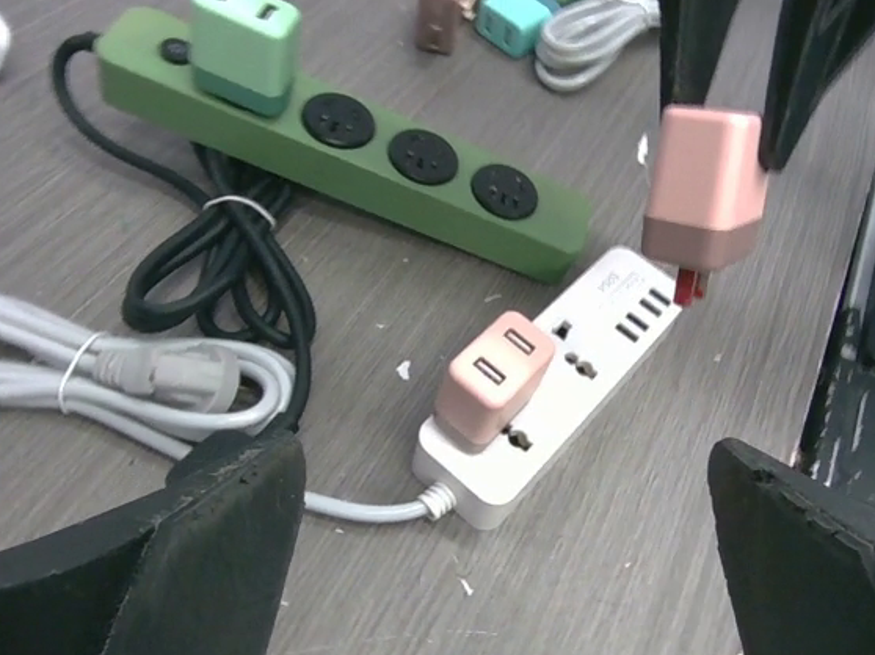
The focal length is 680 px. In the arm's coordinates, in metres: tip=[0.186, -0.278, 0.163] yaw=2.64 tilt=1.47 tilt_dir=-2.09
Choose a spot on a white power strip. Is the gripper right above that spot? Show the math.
White power strip: pixel (606, 322)
Going straight down, the gripper lands at: (444, 618)
Gap right in the image: about 0.066 m
Gap up in the image: about 0.131 m
Image right, in the arm's axes = (cos(yaw), sin(yaw)) = (cos(2.64), sin(2.64)) = (-0.877, 0.481)
Image up, in the arm's axes = (-sin(yaw), cos(yaw)) = (-0.481, -0.877)
Move = gap right * image right + gap up * image up = 0.066 * (-0.877, 0.481) + 0.131 * (-0.481, -0.877) = (-0.121, -0.083) m
Target = tip + move = (0.186, -0.278) + (-0.121, -0.083) = (0.065, -0.361) m
Distance to move = sqrt((-0.121)^2 + (-0.083)^2) = 0.147 m
Lined up (within 0.02 m)? 0.147 >= 0.02, so no
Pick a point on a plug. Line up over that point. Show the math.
Plug: pixel (707, 182)
Going straight down, the gripper lands at: (444, 618)
Gap right in the image: about 0.056 m
Gap up in the image: about 0.082 m
Image right, in the arm's axes = (cos(yaw), sin(yaw)) = (cos(2.64), sin(2.64)) = (-0.877, 0.481)
Image up, in the arm's axes = (-sin(yaw), cos(yaw)) = (-0.481, -0.877)
Move = gap right * image right + gap up * image up = 0.056 * (-0.877, 0.481) + 0.082 * (-0.481, -0.877) = (-0.089, -0.045) m
Target = tip + move = (0.186, -0.278) + (-0.089, -0.045) = (0.097, -0.323) m
Distance to move = sqrt((-0.089)^2 + (-0.045)^2) = 0.100 m
Already lined up (within 0.02 m)? 0.100 >= 0.02, so no
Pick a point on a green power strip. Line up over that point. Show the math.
Green power strip: pixel (342, 146)
Going straight down, the gripper lands at: (444, 618)
Gap right in the image: about -0.066 m
Gap up in the image: about 0.202 m
Image right, in the arm's axes = (cos(yaw), sin(yaw)) = (cos(2.64), sin(2.64)) = (-0.877, 0.481)
Image up, in the arm's axes = (-sin(yaw), cos(yaw)) = (-0.481, -0.877)
Move = gap right * image right + gap up * image up = -0.066 * (-0.877, 0.481) + 0.202 * (-0.481, -0.877) = (-0.039, -0.209) m
Target = tip + move = (0.186, -0.278) + (-0.039, -0.209) = (0.147, -0.487) m
Distance to move = sqrt((-0.039)^2 + (-0.209)^2) = 0.213 m
Already lined up (within 0.02 m)? 0.213 >= 0.02, so no
